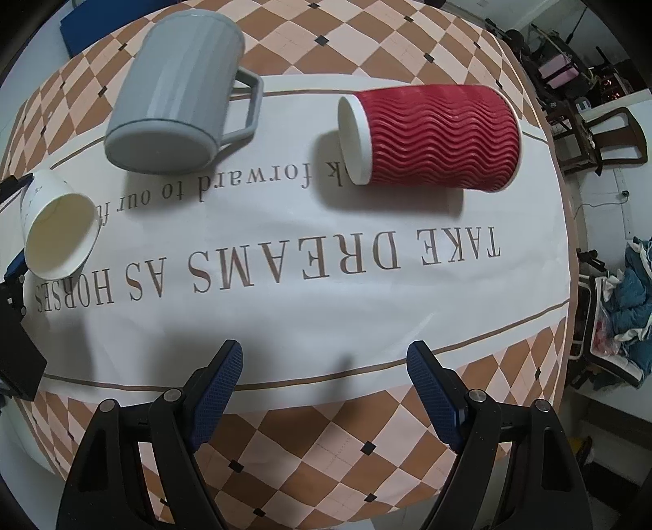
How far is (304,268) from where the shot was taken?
0.599 ft

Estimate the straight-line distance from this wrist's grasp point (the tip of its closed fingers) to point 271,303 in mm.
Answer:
66

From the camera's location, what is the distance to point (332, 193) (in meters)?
0.183

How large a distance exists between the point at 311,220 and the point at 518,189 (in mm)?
245

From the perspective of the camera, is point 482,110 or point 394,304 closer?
point 482,110

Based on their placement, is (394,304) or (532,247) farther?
(532,247)

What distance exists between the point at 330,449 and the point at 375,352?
10.4 centimetres

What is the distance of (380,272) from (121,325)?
0.222 metres

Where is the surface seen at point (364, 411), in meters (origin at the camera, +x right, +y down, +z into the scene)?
(0.037, 0.117, 0.195)

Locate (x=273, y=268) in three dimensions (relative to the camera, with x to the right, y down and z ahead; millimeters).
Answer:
(-35, -6, 180)

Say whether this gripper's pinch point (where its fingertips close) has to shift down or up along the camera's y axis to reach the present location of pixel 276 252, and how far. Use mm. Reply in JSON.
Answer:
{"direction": "up", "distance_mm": 54}

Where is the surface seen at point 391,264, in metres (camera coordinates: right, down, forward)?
(0.054, -0.009, 0.192)

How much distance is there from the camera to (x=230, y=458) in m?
0.179

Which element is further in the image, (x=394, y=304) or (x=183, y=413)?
(x=394, y=304)

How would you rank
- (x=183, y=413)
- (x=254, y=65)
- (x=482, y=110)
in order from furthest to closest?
(x=254, y=65)
(x=482, y=110)
(x=183, y=413)

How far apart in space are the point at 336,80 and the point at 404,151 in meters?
0.124

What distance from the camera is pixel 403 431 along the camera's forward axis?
0.202 metres

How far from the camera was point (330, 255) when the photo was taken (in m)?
0.185

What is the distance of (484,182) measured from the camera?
14.3cm

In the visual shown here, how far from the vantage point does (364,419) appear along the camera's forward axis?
19.5cm

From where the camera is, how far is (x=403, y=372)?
0.198m

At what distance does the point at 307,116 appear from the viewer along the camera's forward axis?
17.7 centimetres

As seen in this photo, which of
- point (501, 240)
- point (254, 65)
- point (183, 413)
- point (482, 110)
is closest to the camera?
point (183, 413)

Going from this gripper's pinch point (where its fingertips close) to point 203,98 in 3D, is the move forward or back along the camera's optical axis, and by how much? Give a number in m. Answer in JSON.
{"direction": "back", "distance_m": 0.022}

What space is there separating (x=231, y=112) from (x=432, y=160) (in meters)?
0.162

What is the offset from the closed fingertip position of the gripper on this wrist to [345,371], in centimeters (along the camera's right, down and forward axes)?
(1.7, 3.9, 6.1)

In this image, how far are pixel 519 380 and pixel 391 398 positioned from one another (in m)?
0.192
